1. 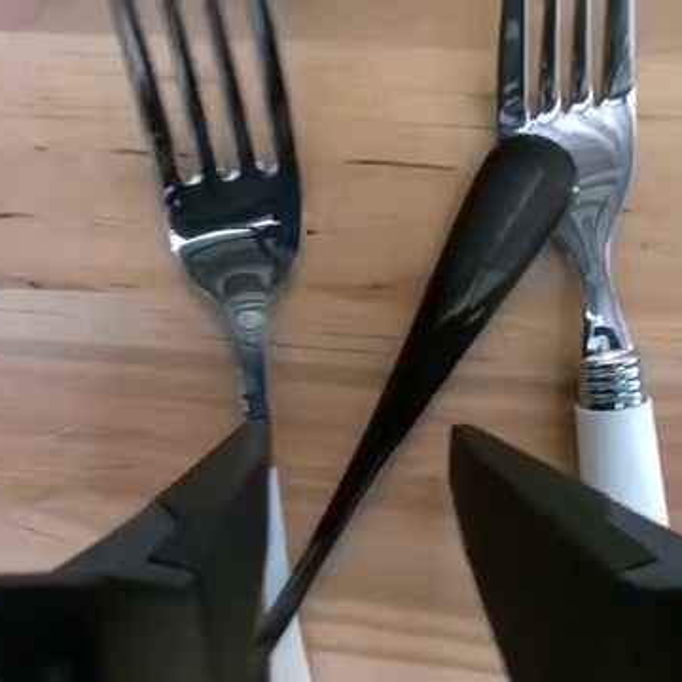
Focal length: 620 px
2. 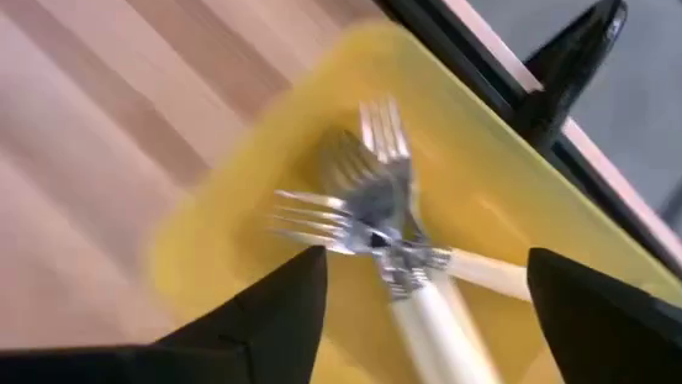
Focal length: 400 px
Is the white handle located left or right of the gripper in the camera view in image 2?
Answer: right
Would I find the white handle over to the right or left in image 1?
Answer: right
